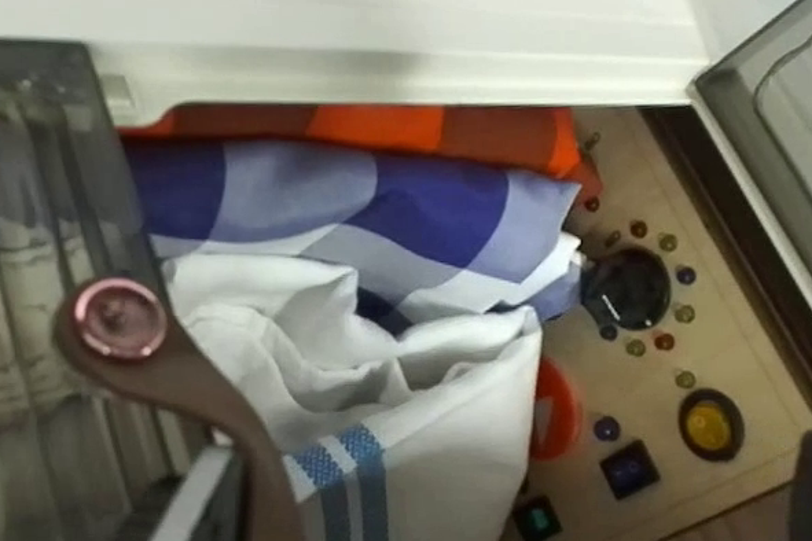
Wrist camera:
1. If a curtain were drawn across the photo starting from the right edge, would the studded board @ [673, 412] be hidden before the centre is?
Yes.
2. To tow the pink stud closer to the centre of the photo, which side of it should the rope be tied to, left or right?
Right.
